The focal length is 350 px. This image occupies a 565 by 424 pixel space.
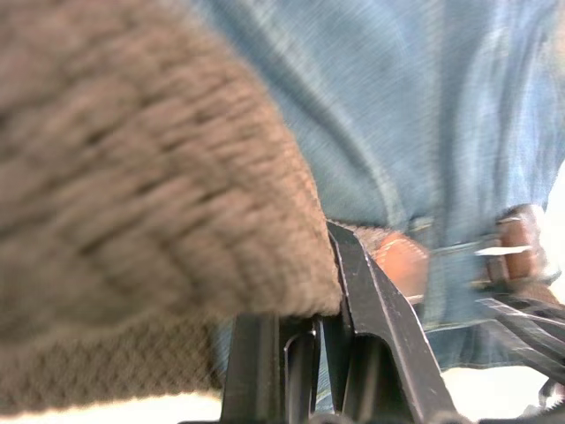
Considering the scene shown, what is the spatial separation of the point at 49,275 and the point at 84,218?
11mm

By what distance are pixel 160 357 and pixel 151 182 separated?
2.10 inches

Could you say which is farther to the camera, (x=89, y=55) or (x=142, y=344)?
(x=142, y=344)

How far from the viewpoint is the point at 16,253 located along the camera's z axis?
0.061 meters

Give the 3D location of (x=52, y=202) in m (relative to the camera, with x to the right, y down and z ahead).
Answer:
(-0.040, -0.001, 0.062)

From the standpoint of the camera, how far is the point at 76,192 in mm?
62

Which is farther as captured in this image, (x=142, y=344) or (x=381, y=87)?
(x=381, y=87)

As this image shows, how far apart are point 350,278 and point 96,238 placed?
47 millimetres

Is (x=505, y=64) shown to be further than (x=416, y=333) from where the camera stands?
Yes

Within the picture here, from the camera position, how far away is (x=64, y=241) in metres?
0.061

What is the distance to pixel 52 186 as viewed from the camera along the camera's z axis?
0.203 ft

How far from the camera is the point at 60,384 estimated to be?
8.5 centimetres

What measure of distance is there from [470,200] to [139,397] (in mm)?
168

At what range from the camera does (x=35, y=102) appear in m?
0.063

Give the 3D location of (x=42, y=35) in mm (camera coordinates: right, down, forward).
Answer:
(-43, -32, 64)

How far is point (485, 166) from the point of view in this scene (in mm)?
189

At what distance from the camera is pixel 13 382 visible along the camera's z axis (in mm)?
82
